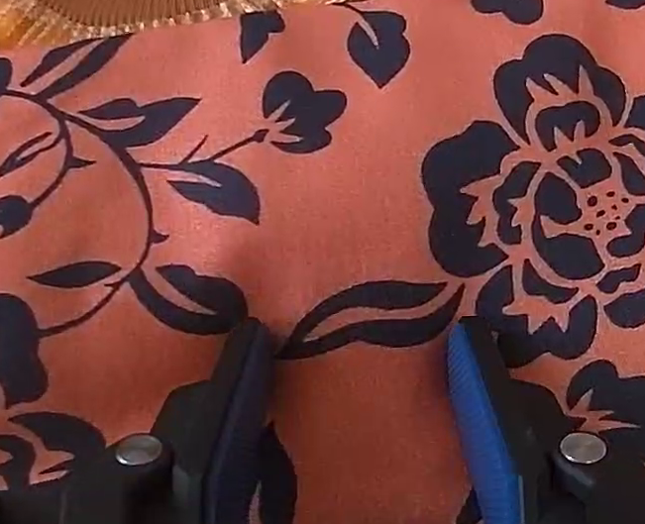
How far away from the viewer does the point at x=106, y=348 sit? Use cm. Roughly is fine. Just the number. 12
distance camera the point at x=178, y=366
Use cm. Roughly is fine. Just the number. 12
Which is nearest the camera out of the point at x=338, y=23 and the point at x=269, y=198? point at x=269, y=198
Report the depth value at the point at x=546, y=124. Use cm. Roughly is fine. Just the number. 13
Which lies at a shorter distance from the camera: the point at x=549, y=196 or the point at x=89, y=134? point at x=549, y=196
